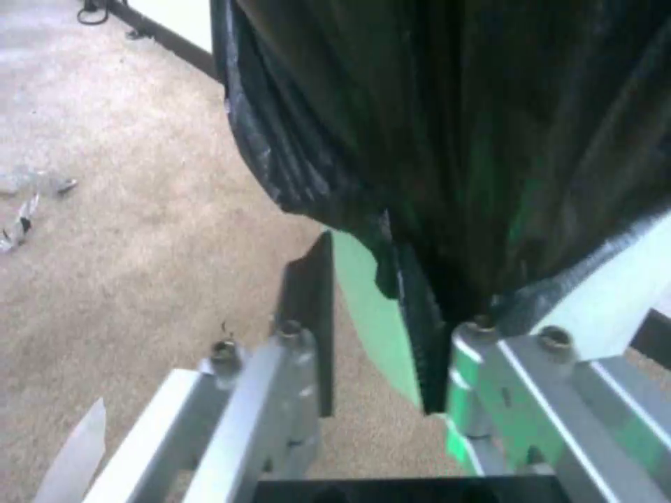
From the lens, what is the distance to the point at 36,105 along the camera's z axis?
0.783m

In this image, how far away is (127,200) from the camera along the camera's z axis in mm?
617

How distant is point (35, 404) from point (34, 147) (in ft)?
1.618

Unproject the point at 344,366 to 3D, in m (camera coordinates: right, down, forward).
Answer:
(0.009, 0.119, 0.472)

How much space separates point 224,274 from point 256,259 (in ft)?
0.181

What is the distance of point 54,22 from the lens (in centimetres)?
108.7

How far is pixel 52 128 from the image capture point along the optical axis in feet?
2.393

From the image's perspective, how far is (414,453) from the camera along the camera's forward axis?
1.371ft

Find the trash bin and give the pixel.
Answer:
[360,307]

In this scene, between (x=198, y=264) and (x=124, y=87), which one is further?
(x=124, y=87)

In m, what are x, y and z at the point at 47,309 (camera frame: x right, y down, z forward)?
(-0.400, 0.060, 0.464)

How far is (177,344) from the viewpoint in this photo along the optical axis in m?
0.459

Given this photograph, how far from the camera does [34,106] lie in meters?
0.777

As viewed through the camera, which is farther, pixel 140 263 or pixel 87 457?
pixel 140 263

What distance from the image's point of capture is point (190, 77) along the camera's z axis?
95.4 cm

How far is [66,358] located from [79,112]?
21.87 inches

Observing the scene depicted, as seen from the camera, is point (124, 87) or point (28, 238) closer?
point (28, 238)

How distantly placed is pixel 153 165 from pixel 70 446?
0.446m
